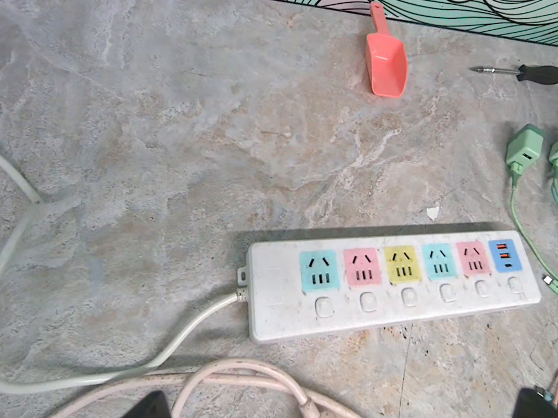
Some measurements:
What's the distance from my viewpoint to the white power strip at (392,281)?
The depth is 33.0 centimetres.

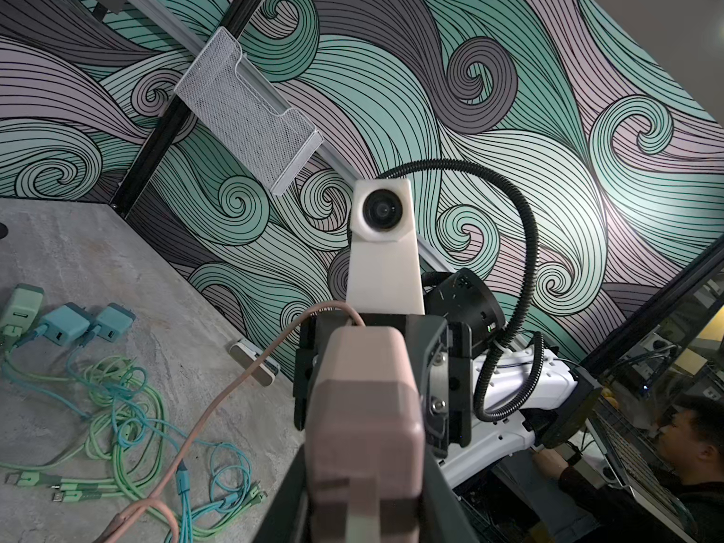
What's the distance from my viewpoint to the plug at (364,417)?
The depth is 7.1 centimetres.

